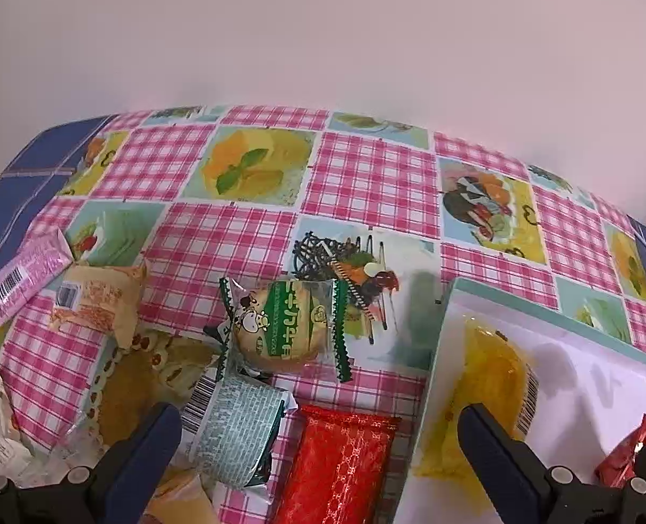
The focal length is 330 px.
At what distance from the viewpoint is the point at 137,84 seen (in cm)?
37.7

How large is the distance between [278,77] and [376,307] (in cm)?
30.3

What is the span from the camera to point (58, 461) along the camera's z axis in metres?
0.135

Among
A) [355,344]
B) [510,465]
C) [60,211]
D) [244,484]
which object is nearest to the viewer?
[510,465]

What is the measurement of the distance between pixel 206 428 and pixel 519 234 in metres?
0.319

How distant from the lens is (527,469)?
0.059m

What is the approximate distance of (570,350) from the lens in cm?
21.6

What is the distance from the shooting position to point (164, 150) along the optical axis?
33.8 centimetres

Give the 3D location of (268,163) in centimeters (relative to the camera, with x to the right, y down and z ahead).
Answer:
(-5.4, -10.1, 32.0)

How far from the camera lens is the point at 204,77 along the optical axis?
366mm

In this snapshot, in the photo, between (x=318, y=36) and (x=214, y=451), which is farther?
(x=318, y=36)

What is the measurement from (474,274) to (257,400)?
202 mm

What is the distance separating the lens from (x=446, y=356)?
18.9 centimetres

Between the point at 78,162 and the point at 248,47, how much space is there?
0.889 ft

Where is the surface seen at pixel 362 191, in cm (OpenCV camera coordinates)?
(3.7, -6.7, 30.3)

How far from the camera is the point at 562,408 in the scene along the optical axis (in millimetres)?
187

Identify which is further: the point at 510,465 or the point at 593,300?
the point at 593,300

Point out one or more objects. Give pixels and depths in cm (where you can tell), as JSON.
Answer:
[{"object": "pink box", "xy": [30, 271]}, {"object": "jelly cup", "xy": [185, 500], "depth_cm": 12.3}, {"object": "yellow snack packet", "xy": [489, 372], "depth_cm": 16.1}, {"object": "teal-printed packet", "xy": [238, 425], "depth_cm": 15.5}, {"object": "red foil packet", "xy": [329, 500], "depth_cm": 14.8}, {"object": "green-and-white round cake packet", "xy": [281, 324], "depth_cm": 17.4}]
